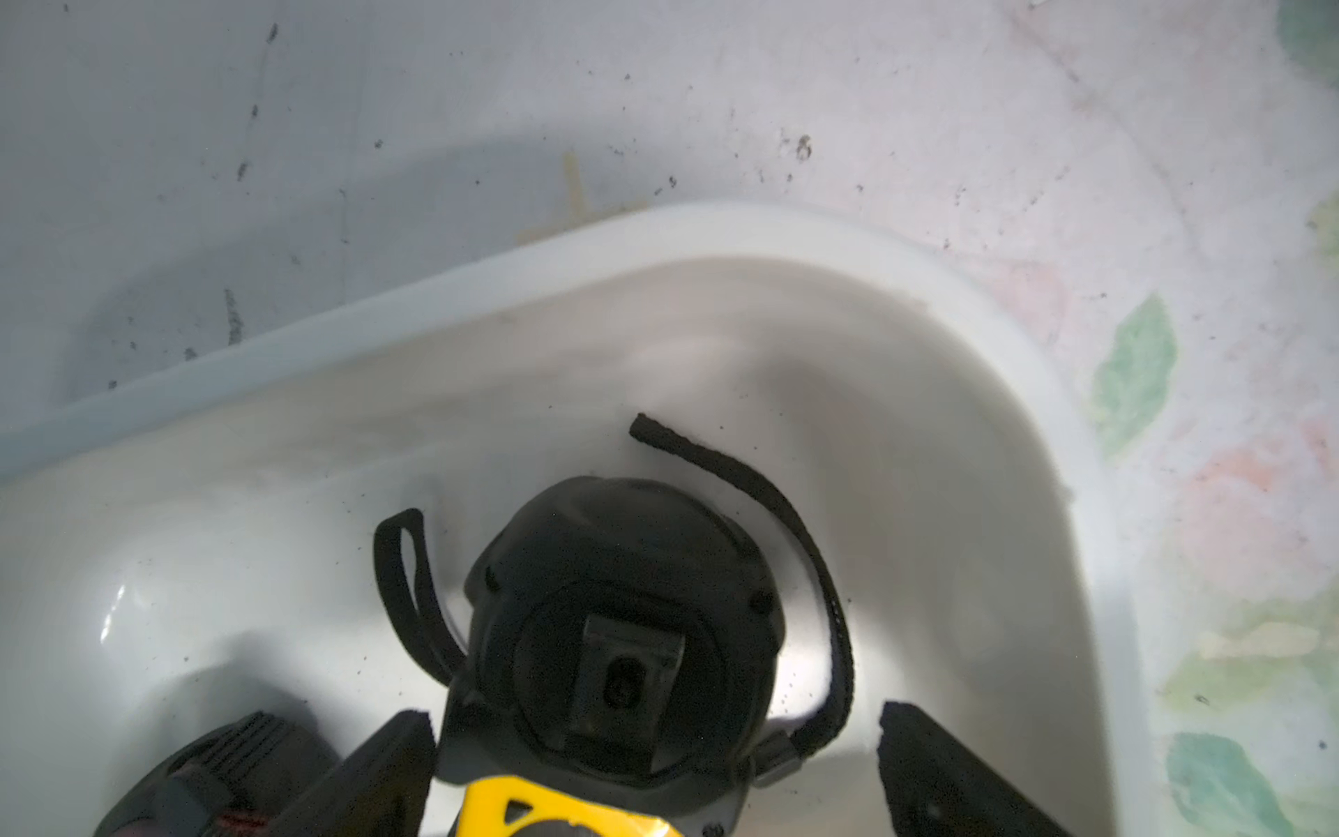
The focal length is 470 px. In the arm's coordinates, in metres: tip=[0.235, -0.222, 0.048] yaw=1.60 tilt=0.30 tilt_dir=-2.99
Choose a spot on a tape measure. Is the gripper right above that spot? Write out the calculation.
Tape measure: pixel (617, 638)
Spot straight below the gripper: (654, 714)
Error right in the image ≈ -0.006 m
Error up in the image ≈ 0.020 m
Image right, in the arm's axes = (cos(yaw), sin(yaw)) = (cos(1.60), sin(1.60)) = (-0.029, 1.000)
Image up, in the arm's axes = (-sin(yaw), cos(yaw)) = (-1.000, -0.029)
Move = error right × image right + error up × image up = -0.006 × (-0.029, 1.000) + 0.020 × (-1.000, -0.029) = (-0.020, -0.007) m
New position = tip + move = (0.235, -0.222) + (-0.020, -0.007) = (0.215, -0.229) m
Length of the move = √((-0.020)² + (-0.007)²) = 0.021 m
Lined up (within 0.02 m)? 0.021 ≥ 0.02, so no
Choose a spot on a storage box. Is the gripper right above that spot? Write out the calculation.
Storage box: pixel (1015, 406)
Spot straight below the gripper: (654, 714)
Error right in the image ≈ 0.044 m
Error up in the image ≈ 0.061 m
Image right, in the arm's axes = (cos(yaw), sin(yaw)) = (cos(1.60), sin(1.60)) = (-0.029, 1.000)
Image up, in the arm's axes = (-sin(yaw), cos(yaw)) = (-1.000, -0.029)
Move = error right × image right + error up × image up = 0.044 × (-0.029, 1.000) + 0.061 × (-1.000, -0.029) = (-0.062, 0.042) m
New position = tip + move = (0.235, -0.222) + (-0.062, 0.042) = (0.173, -0.180) m
Length of the move = √((-0.062)² + 0.042²) = 0.075 m
Lined up (within 0.02 m)? 0.075 ≥ 0.02, so no
